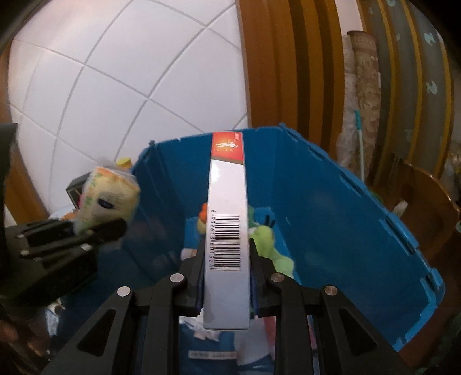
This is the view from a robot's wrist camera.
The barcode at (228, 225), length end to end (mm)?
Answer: 31
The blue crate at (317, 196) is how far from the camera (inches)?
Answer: 13.1
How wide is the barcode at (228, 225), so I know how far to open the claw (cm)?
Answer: 1.6
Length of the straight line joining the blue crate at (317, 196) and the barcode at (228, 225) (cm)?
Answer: 30.0
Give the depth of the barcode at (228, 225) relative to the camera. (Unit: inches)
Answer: 3.9
